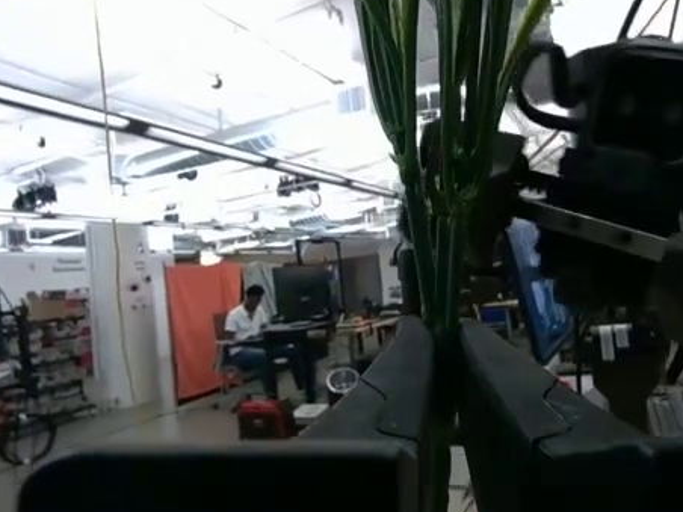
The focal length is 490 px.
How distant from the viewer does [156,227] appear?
6.036 metres

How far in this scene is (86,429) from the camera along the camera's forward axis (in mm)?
5364

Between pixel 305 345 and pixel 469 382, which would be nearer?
pixel 469 382

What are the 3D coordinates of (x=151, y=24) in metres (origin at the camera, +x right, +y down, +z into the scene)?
(-1.218, -1.503, 3.321)

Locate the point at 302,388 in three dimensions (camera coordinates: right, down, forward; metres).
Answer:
(-0.344, 1.246, 4.664)

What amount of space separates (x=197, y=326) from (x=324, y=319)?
2.050 m

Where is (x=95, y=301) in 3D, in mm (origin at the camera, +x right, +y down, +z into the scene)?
(-2756, 515, 5903)

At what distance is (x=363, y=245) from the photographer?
567.1 cm

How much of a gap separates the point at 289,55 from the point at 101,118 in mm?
1444

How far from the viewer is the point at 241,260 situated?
6.047 meters

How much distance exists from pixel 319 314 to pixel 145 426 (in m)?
2.225

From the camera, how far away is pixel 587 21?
10.638 ft

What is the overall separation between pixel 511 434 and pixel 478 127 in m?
0.062

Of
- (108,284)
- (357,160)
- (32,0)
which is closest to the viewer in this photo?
(32,0)

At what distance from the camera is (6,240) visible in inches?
231.01

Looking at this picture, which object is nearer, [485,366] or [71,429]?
[485,366]

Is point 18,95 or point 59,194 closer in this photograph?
point 18,95

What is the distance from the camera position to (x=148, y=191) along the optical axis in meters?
6.020

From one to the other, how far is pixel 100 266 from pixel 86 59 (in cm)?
300.7

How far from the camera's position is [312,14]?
3428 millimetres

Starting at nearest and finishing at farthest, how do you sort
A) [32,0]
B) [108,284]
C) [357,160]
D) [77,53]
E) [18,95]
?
[18,95] < [32,0] < [77,53] < [357,160] < [108,284]

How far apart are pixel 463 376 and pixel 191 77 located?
4.160 metres

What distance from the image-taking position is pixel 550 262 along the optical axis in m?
0.205
